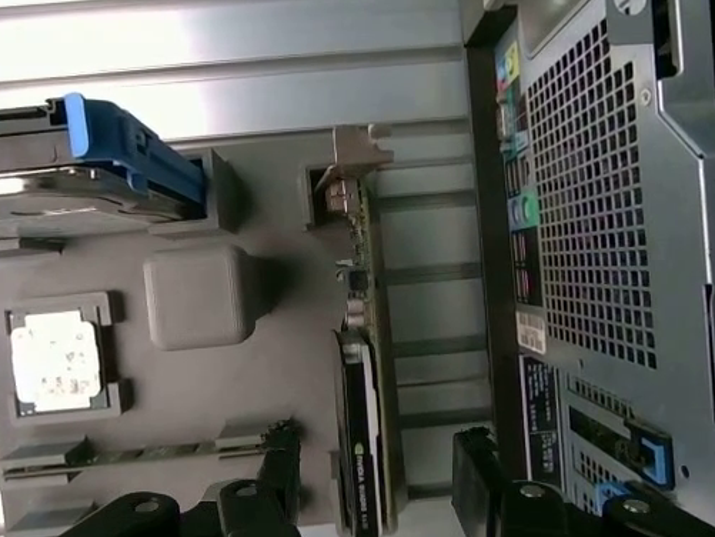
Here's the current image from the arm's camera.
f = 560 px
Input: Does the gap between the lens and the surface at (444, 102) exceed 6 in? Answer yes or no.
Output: Yes
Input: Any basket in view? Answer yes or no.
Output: No
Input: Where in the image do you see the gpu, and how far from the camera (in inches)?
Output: (361, 422), 8.8 in
